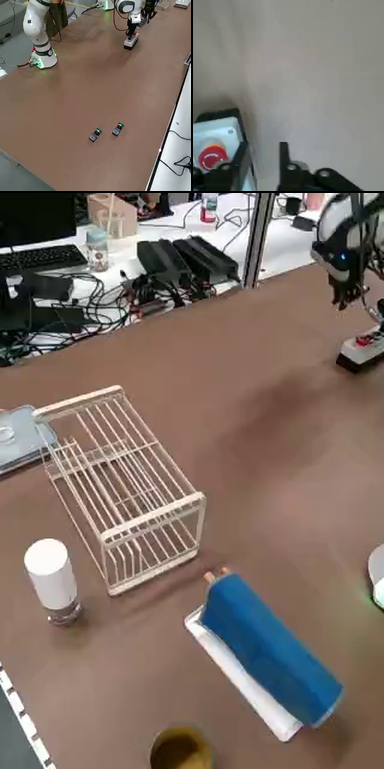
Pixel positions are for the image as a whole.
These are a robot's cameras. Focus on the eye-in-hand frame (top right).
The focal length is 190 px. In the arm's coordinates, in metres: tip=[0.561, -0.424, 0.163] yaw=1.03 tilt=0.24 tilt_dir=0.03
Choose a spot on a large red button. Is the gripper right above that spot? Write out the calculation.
Large red button: pixel (211, 158)
Where the gripper would land: (257, 88)
Error right in the image ≈ -0.065 m
Error up in the image ≈ -0.062 m
Image right, in the arm's axes = (cos(yaw), sin(yaw)) = (cos(1.03), sin(1.03)) = (0.515, 0.857)
Image up, in the arm's axes = (-sin(yaw), cos(yaw)) = (-0.857, 0.515)
Move = error right · image right + error up · image up = -0.065 · (0.515, 0.857) + (-0.062) · (-0.857, 0.515) = (0.020, -0.088) m
Target = tip + move = (0.561, -0.424) + (0.020, -0.088) = (0.581, -0.512) m
Length of the move = √(0.020² + (-0.088)²) = 0.090 m
Lined up (within 0.02 m)? 0.090 ≥ 0.02, so no
